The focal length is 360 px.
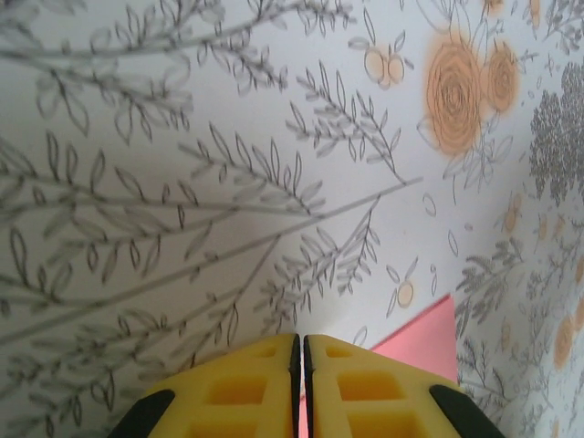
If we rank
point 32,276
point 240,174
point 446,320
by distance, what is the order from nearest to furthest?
1. point 32,276
2. point 240,174
3. point 446,320

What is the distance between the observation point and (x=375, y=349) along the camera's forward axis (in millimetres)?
119

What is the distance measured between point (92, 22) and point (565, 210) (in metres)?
0.27

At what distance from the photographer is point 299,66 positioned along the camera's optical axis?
0.296 feet

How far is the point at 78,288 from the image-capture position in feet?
0.21

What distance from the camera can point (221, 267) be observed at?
0.267 feet

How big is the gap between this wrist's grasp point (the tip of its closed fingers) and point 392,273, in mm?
45

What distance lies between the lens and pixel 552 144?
0.674 feet

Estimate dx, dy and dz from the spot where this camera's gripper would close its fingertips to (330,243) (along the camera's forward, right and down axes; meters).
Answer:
(0.008, 0.008, -0.028)

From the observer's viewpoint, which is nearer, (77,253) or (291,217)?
(77,253)

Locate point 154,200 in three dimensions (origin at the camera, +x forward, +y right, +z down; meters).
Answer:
(0.071, -0.028, -0.004)

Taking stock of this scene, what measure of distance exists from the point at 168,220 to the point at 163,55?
0.03 m

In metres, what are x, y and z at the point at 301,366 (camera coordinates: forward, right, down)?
(0.092, 0.002, 0.038)

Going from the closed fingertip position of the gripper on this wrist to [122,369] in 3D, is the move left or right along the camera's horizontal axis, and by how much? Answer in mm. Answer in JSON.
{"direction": "left", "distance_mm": 36}

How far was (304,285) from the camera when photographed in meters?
0.10

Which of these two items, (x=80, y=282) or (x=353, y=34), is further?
(x=353, y=34)

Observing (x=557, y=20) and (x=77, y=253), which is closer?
(x=77, y=253)

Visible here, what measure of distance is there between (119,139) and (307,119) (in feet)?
0.15

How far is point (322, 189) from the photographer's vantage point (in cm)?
9.8

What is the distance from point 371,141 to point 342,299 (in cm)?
4.9

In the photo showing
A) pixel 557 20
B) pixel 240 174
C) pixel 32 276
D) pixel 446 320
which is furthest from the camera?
pixel 557 20

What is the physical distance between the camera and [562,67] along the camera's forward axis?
0.670ft

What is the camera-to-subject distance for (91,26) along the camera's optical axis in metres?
0.06

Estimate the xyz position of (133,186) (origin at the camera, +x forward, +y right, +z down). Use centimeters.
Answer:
(6.8, -3.1, -0.6)

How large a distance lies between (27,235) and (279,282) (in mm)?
54

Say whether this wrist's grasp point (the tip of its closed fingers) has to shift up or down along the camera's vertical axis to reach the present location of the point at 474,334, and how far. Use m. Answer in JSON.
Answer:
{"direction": "down", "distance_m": 0.019}

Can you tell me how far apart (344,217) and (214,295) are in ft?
0.14
